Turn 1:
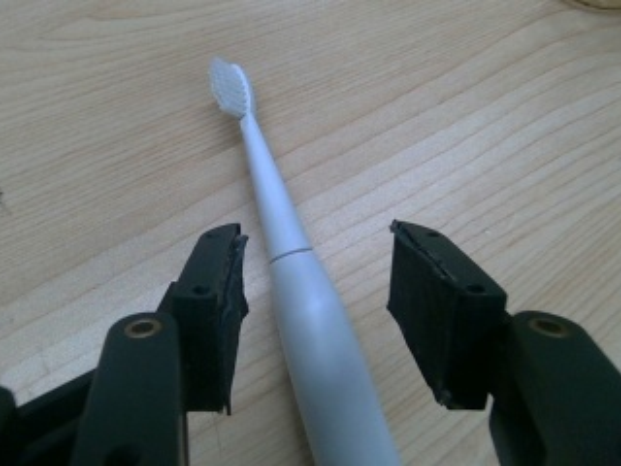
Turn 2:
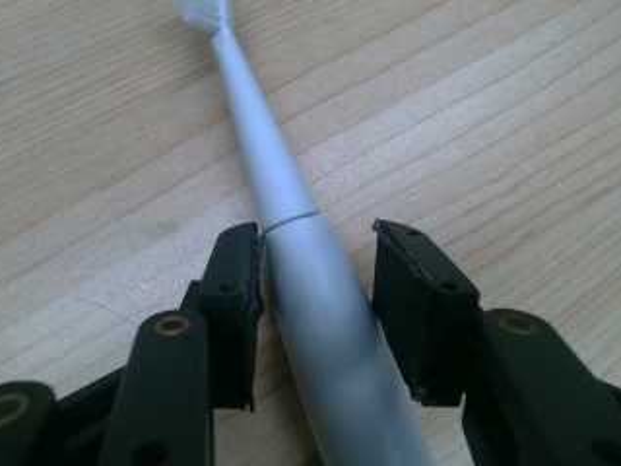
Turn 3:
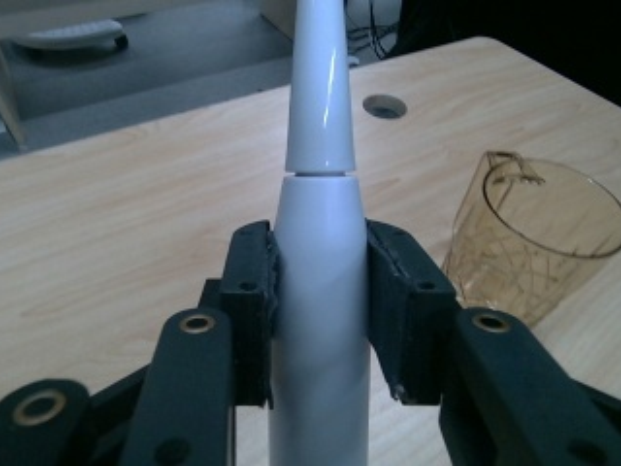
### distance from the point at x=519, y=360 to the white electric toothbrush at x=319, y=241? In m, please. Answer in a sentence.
They're about 0.043 m apart.

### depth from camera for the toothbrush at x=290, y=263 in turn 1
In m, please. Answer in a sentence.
Its depth is about 0.143 m.

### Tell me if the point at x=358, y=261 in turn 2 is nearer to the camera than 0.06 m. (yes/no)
No.

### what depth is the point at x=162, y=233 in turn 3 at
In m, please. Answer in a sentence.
It's 0.333 m away.

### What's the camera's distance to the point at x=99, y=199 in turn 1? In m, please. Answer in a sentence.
That's 0.159 m.

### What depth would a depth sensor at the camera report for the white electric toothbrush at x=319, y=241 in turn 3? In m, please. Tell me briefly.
Maybe 0.092 m.

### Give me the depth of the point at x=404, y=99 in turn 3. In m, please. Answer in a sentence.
It's about 0.491 m away.

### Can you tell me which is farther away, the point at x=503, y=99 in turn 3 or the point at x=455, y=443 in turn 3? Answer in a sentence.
The point at x=503, y=99 in turn 3, it's more distant.

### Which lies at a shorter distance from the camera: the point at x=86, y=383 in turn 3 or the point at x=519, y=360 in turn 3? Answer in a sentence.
The point at x=519, y=360 in turn 3 is closest.

